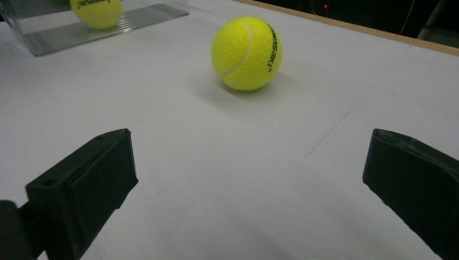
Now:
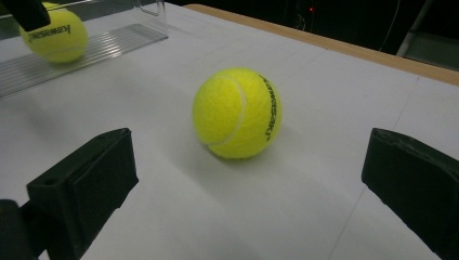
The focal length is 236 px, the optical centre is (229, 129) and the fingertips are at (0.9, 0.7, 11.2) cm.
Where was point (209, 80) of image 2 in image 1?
[225, 24]
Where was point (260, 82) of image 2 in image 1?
[264, 24]
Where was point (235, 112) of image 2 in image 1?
[244, 44]
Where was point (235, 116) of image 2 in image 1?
[244, 47]
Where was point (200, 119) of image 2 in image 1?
[217, 52]
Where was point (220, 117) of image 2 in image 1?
[233, 48]
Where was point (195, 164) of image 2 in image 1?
[211, 95]
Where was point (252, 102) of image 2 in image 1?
[258, 37]
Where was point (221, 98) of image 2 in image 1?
[234, 34]
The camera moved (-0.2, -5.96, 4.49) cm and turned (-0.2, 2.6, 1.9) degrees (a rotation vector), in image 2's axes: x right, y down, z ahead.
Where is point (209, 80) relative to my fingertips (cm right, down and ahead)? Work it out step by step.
Same point in image 1: (225, 24)
Lens distortion: small
With the camera's turn undone = (225, 24) rotated by (0.2, -2.6, -1.9) degrees = (211, 23)
Shift in y = 23 − 80 = -57 px
Pixels from centre = 23 − 129 = -106 px
Depth = (focal length × move down − pixels from centre × move ahead) ÷ shift = (236 × (-5.96) − (-106) × 4.49) ÷ (-57) = (-1406.56 − (-475.94)) ÷ (-57) = -930.62 ÷ (-57) = 16.3 cm
Right of the camera = (x − centre x) × depth ÷ focal length = (209 − 229) × 16.3 ÷ 236 = -1.4 cm
Down from the camera = (y − centre y) × depth ÷ focal length = (80 − 129) × 16.3 ÷ 236 = -3.4 cm
Offset = (right, down, depth) − fingertips = (-1.4, -3.4, 16.3) − (0.9, 0.7, 11.2) = (-2.3, -4.1, 5.1) cm
Would the fingertips close on that exact spot? no
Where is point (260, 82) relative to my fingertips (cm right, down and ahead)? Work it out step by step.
Same point in image 1: (264, 24)
Lens distortion: small
With the camera's turn undone = (264, 24) rotated by (0.2, -2.6, -1.9) degrees = (250, 23)
Shift in y = 23 − 82 = -59 px
Pixels from centre = 23 − 129 = -106 px
Depth = (focal length × move down − pixels from centre × move ahead) ÷ shift = (236 × (-5.96) − (-106) × 4.49) ÷ (-59) = (-1406.56 − (-475.94)) ÷ (-59) = -930.62 ÷ (-59) = 15.8 cm
Right of the camera = (x − centre x) × depth ÷ focal length = (260 − 229) × 15.8 ÷ 236 = 2.1 cm
Down from the camera = (y − centre y) × depth ÷ focal length = (82 − 129) × 15.8 ÷ 236 = -3.1 cm
Offset = (right, down, depth) − fingertips = (2.1, -3.1, 15.8) − (0.9, 0.7, 11.2) = (1.2, -3.8, 4.6) cm
Would the fingertips close on that exact spot? no
